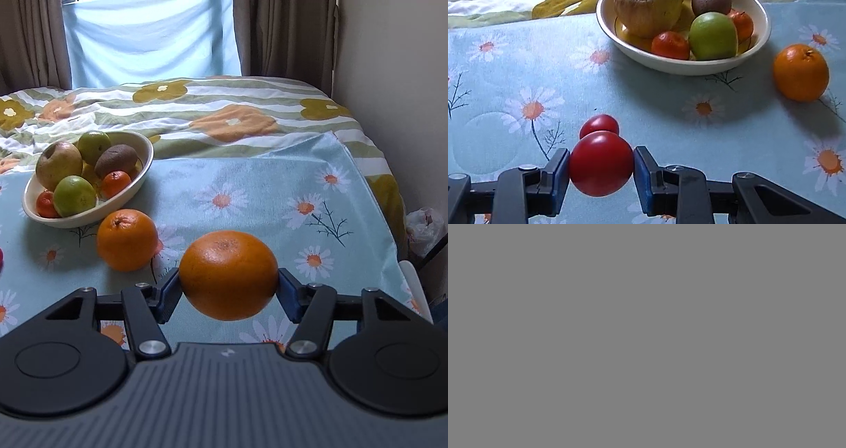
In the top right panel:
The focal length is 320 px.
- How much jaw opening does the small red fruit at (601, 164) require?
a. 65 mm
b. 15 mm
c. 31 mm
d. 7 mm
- c
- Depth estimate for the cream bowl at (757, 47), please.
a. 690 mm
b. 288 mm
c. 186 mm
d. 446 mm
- b
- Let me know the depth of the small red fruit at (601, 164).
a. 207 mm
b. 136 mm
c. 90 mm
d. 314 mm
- b
